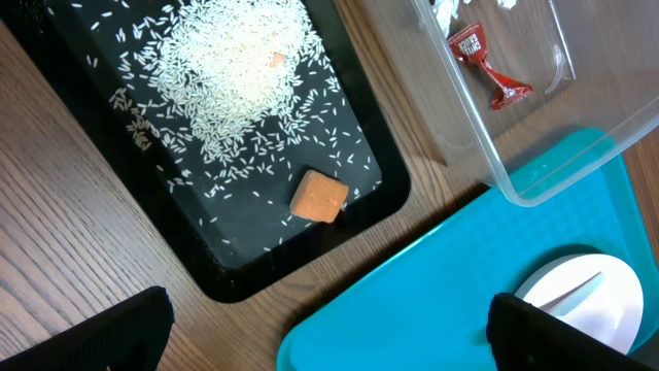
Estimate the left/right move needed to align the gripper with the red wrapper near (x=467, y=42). Right by 11.5cm.
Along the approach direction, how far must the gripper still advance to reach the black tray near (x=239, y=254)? Approx. 16.6cm.
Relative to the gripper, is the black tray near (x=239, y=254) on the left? Yes.
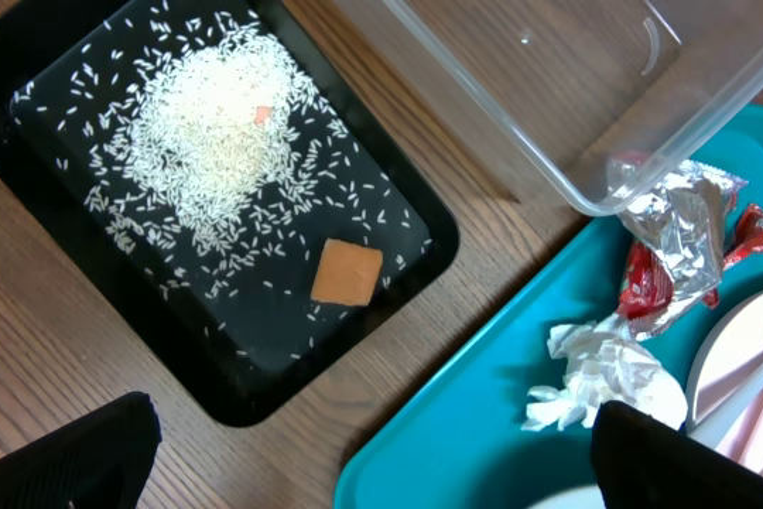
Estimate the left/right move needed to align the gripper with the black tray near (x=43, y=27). Left by 19.8cm.
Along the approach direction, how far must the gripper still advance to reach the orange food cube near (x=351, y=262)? Approx. 18.3cm.
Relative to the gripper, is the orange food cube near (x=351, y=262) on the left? Yes.
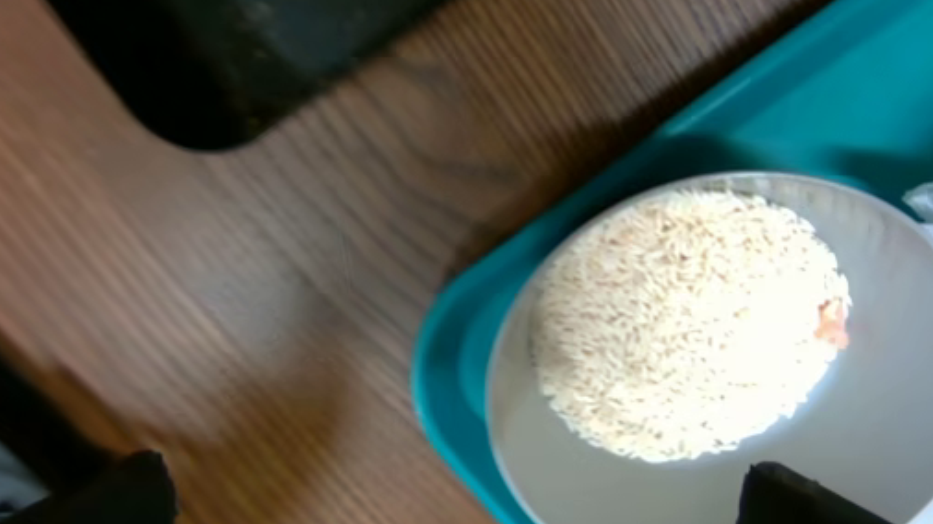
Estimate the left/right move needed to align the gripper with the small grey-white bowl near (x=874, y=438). Right by 11.9cm.
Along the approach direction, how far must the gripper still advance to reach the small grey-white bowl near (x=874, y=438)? Approx. 5.9cm.
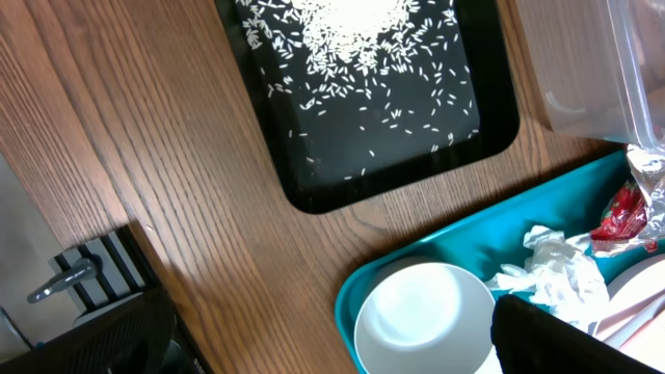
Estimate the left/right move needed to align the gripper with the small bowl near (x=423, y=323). Right by 8.4cm.
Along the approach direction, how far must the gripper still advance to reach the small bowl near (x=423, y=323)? Approx. 15.6cm.
